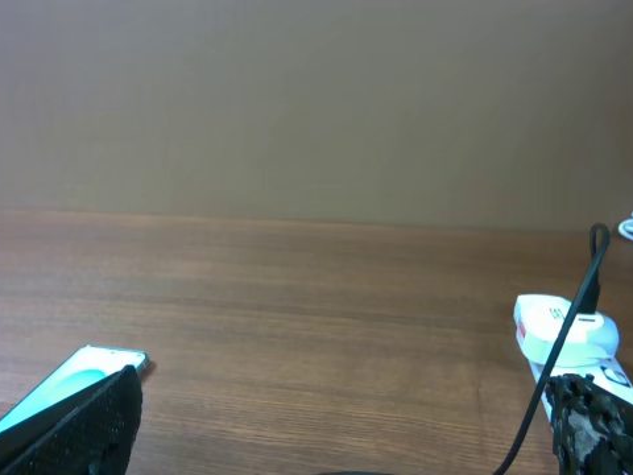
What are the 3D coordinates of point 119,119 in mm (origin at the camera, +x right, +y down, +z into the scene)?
(-287, -173, 646)

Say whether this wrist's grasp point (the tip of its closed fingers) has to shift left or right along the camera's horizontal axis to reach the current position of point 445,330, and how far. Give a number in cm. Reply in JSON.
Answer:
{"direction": "right", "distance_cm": 11.8}

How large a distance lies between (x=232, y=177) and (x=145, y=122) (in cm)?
14.6

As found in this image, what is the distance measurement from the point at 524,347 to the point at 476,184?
313 mm

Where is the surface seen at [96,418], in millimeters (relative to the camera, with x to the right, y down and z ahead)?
(-40, 33, 81)

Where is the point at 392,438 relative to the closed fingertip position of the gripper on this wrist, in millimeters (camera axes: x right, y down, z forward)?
(47, 108, 204)

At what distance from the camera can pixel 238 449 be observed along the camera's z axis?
0.298m

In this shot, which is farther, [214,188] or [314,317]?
[214,188]

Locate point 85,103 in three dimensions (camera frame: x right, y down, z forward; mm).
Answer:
(-335, -195, 644)

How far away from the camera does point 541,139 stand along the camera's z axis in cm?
55.1

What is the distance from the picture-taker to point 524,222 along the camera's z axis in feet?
1.984

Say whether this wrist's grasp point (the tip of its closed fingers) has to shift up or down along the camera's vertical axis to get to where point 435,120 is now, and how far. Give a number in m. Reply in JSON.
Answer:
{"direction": "up", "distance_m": 0.192}

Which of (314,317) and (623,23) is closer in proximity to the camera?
(314,317)

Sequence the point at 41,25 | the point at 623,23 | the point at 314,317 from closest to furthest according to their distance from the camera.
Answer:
the point at 314,317
the point at 623,23
the point at 41,25

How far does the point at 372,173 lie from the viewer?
2.011 ft

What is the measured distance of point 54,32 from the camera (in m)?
0.607

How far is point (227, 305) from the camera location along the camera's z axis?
1.509 feet

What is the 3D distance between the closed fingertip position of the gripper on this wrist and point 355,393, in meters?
0.260

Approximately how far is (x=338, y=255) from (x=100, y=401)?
0.478 meters

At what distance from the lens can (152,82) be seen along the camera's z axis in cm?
61.3

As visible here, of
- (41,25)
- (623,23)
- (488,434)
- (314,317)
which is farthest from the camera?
(41,25)

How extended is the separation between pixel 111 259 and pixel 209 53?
29.9cm

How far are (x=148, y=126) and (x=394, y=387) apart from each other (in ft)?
1.689

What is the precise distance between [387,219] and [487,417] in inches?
14.47

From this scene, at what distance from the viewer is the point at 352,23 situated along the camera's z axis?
534 mm

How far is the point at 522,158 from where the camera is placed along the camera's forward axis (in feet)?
1.859
